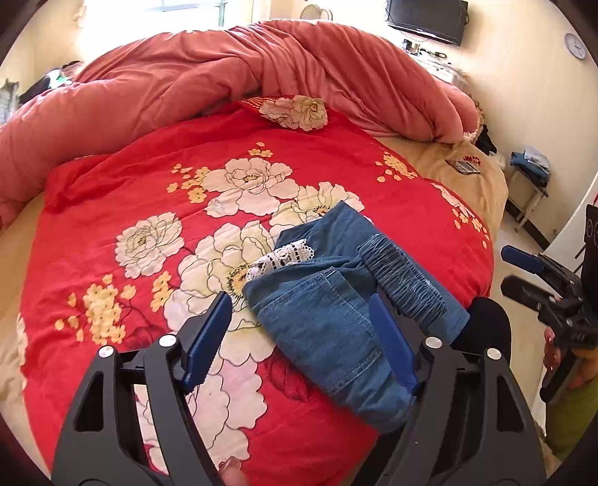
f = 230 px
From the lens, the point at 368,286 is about 20 centimetres away.
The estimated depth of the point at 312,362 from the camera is 17 centimetres.
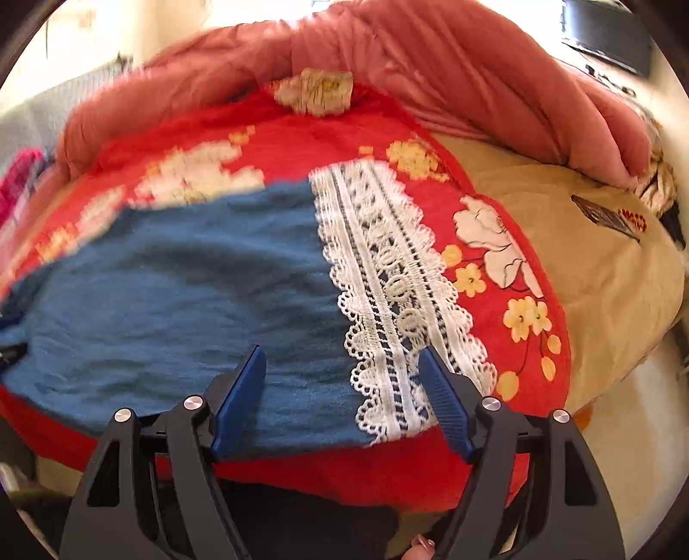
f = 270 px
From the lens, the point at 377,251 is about 15 centimetres away.
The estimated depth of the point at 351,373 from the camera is 11 centimetres.
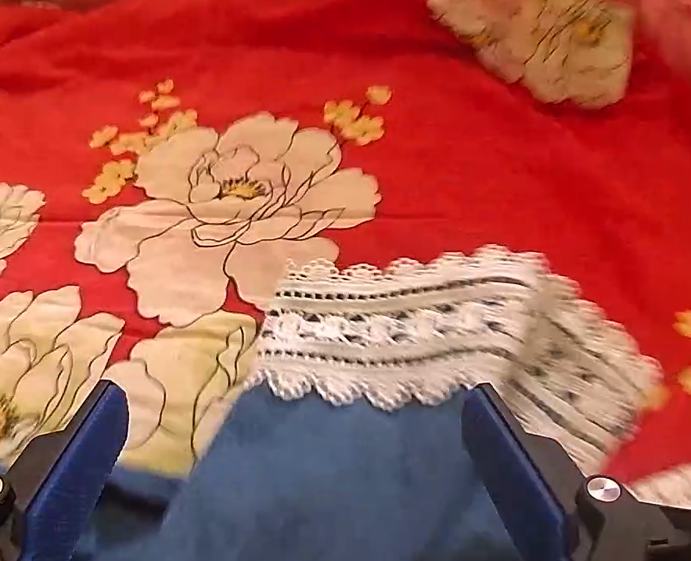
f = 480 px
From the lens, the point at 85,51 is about 38 centimetres away.
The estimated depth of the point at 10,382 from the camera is 19 centimetres.
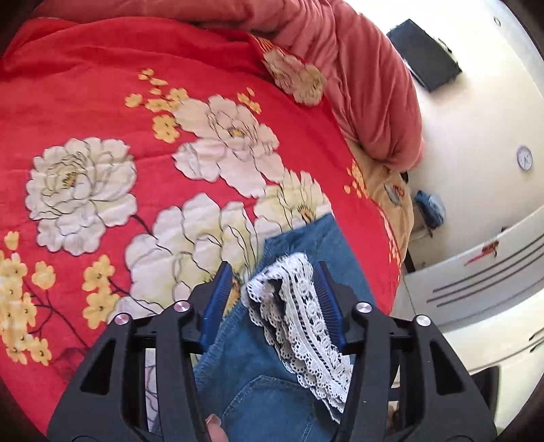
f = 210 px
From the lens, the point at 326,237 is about 24 centimetres away.
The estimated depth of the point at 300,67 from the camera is 34 centimetres.
